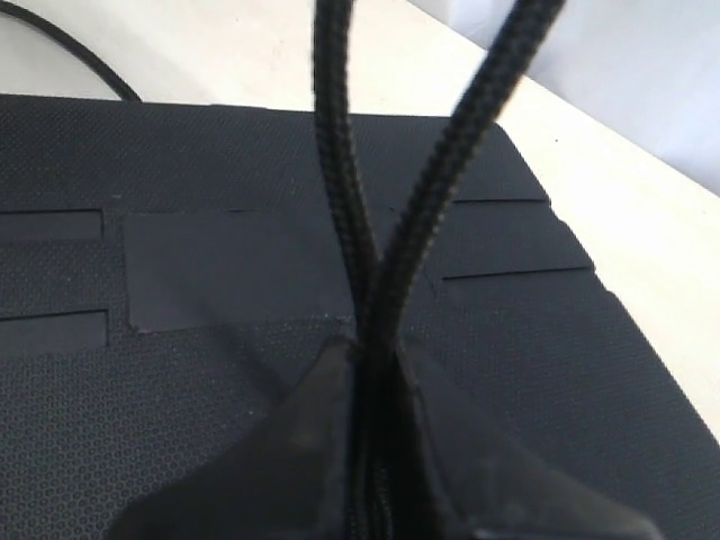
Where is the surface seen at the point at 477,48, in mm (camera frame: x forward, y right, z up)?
(447, 95, 159)

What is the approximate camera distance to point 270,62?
359 millimetres

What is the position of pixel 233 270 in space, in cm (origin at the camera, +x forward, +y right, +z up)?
(17.2, -3.9, -0.7)

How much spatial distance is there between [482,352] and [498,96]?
11.2 cm

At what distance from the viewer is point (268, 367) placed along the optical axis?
0.155m

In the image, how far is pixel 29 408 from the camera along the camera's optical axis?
131 millimetres

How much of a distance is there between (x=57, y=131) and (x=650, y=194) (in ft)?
1.188

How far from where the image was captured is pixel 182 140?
0.201 meters

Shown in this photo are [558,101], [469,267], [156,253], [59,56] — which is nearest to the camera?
[156,253]

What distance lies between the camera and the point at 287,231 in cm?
18.8

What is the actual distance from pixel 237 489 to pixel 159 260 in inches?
4.60

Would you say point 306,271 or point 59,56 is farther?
point 59,56

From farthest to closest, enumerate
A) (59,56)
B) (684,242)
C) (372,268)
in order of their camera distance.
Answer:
(684,242) → (59,56) → (372,268)

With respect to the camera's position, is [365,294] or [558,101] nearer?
[365,294]

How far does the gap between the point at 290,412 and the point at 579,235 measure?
29.4cm

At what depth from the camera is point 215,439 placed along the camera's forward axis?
139mm

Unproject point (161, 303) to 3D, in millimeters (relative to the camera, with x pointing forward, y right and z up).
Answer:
(158, -56, -16)

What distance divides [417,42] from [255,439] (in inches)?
15.89

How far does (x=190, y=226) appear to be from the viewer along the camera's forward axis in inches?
7.00

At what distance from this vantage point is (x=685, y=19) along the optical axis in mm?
358

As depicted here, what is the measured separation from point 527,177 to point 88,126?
0.177 m

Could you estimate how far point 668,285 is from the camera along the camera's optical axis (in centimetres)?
33.2

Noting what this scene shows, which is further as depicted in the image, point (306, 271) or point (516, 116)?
point (516, 116)
